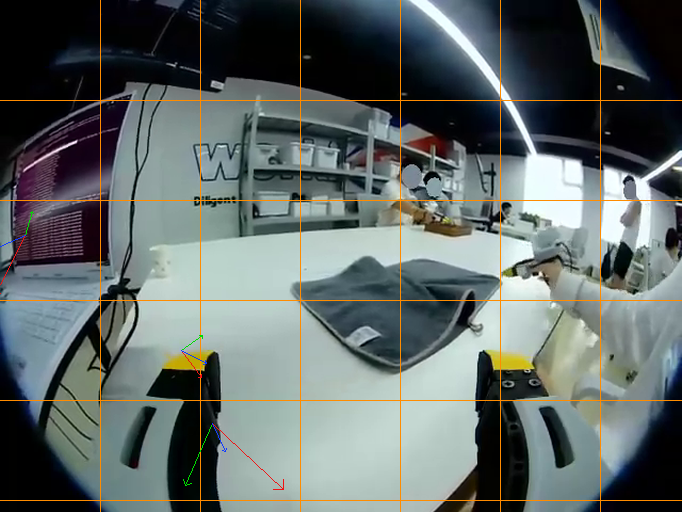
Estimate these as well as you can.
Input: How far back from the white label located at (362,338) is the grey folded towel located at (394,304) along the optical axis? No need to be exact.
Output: About 5 inches further away.
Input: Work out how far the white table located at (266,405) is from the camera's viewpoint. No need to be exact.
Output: Estimated at 8 inches.
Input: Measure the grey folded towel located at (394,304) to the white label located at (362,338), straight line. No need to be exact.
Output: They're about 6 inches apart.
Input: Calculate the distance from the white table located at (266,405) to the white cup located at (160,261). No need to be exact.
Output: About 21 inches apart.
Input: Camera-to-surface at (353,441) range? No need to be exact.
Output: About 7 inches.
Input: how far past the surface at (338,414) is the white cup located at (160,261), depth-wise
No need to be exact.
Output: Roughly 11 inches.
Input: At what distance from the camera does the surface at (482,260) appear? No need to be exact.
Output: Depth: 33 inches.
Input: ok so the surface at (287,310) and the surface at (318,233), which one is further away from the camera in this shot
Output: The surface at (318,233), it's more distant.
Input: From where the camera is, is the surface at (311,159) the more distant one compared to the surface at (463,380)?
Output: yes
